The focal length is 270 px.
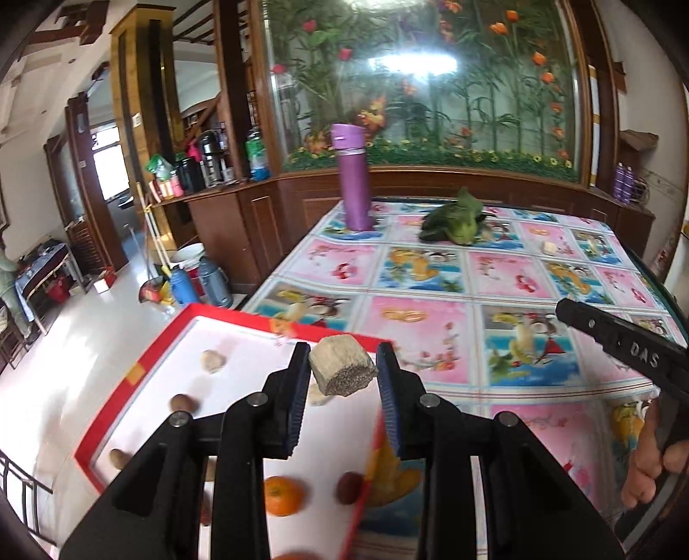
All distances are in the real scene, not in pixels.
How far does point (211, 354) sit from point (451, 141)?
54.54 inches

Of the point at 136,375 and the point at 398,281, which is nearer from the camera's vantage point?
the point at 136,375

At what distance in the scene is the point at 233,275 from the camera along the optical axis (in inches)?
65.72

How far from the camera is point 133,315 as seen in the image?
66.04 inches

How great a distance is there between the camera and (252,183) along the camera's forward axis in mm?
1358

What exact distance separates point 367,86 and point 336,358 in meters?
1.399

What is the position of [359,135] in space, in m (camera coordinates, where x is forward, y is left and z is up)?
(0.447, -0.034, 0.282)

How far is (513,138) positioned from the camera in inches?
40.41

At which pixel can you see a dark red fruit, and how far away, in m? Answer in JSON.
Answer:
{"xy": [349, 486], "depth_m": 0.146}

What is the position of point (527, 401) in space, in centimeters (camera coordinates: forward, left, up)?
(19.0, -17.8, -11.3)

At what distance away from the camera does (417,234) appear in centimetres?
50.5

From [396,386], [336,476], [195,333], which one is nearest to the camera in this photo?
[396,386]

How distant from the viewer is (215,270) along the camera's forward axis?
4.930ft

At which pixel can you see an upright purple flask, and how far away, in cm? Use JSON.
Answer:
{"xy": [355, 178], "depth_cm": 49.1}

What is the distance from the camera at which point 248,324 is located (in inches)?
11.67

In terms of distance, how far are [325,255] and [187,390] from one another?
0.319 meters

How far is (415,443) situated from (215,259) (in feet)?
5.944

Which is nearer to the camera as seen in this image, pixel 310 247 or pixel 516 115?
pixel 310 247

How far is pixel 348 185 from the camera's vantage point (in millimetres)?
501
